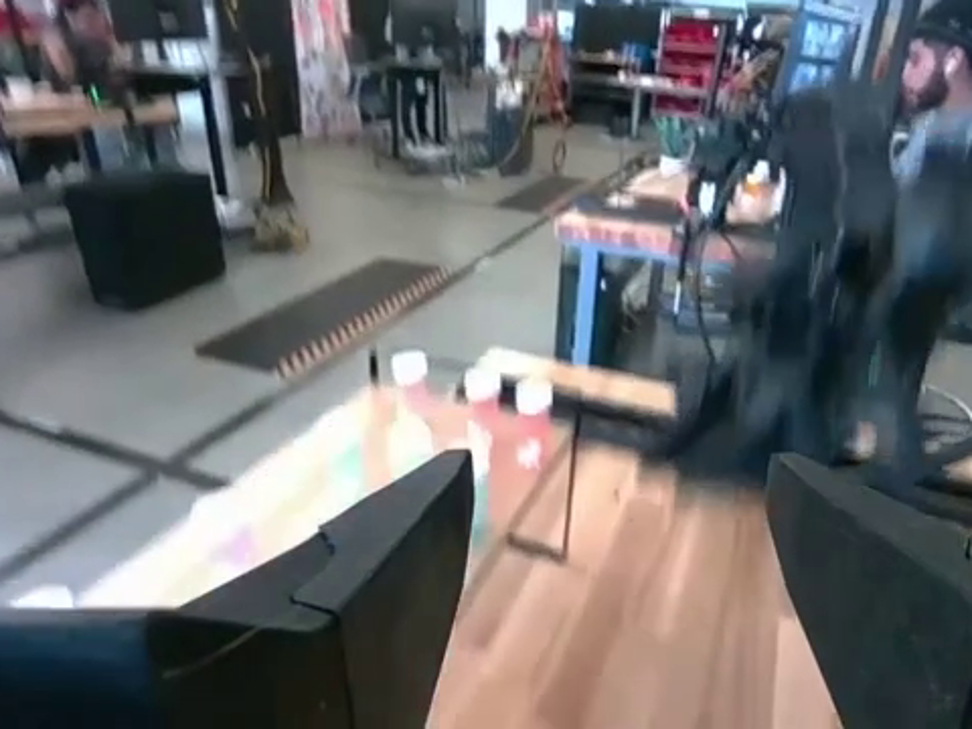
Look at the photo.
approach-axis distance from the jaw tips to the white cap located at column 410, row 365 (metres)	0.39
lateral correction for the white cap located at column 410, row 365 (metres; count right as positive)	-0.14
